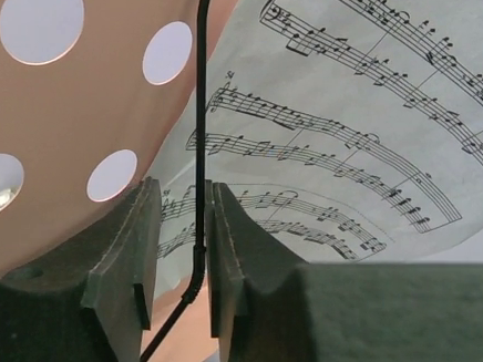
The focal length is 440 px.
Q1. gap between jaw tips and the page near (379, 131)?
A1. Measured from the fingertips, the page near (379, 131) is 11.2 centimeters away.

